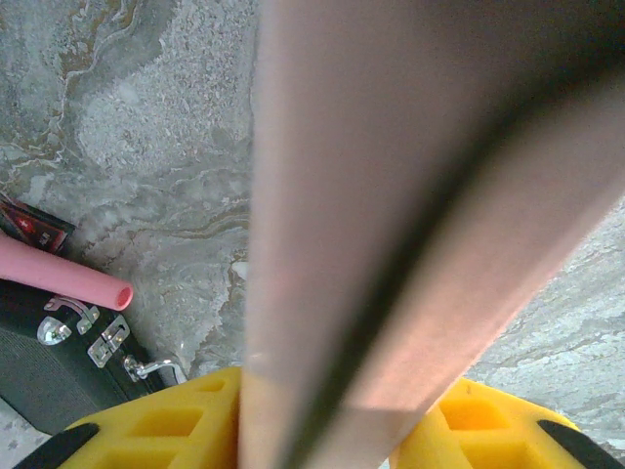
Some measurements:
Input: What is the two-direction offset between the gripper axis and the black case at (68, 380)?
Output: 8.3 inches left, 7.1 inches down
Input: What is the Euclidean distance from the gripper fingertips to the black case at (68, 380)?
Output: Around 12.8 inches
